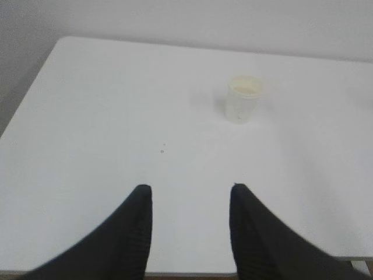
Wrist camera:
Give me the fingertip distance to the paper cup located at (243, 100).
14.4 in

